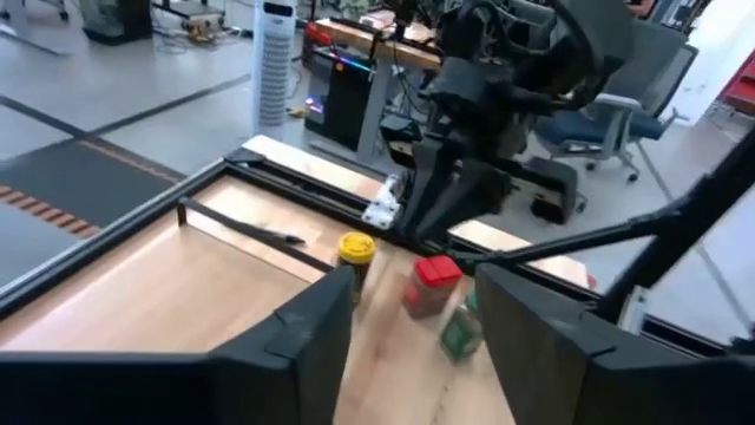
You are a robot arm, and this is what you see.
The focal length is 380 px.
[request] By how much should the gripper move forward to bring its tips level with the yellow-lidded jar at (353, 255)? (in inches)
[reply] 13.7 in from the fingertips.
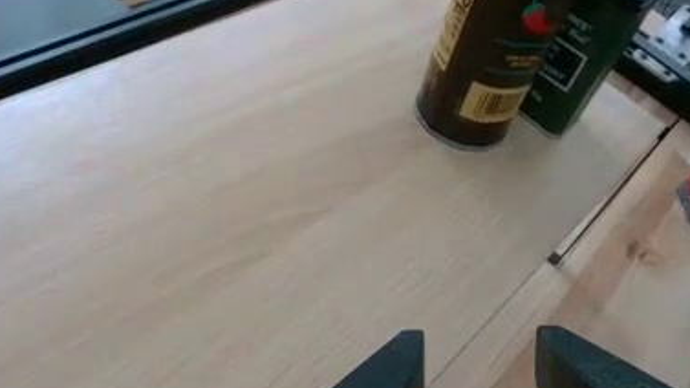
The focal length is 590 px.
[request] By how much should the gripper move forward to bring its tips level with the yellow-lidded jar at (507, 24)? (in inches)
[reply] 6.3 in from the fingertips.
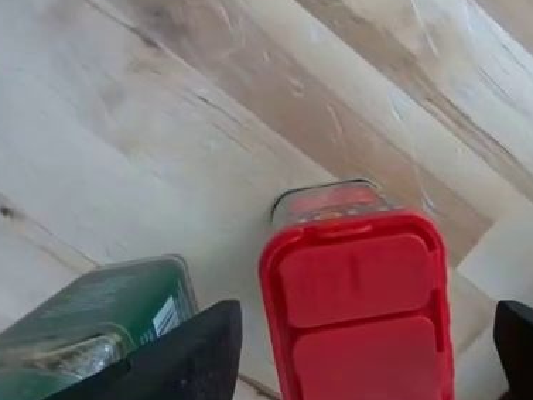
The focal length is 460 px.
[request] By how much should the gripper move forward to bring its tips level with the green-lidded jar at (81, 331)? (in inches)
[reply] 0.4 in from the fingertips.
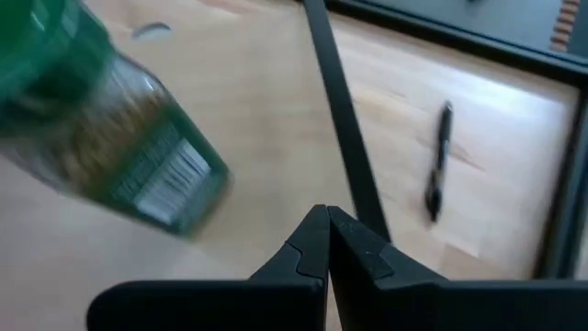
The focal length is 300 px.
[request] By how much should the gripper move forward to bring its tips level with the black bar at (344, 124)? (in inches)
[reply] 9.3 in from the fingertips.
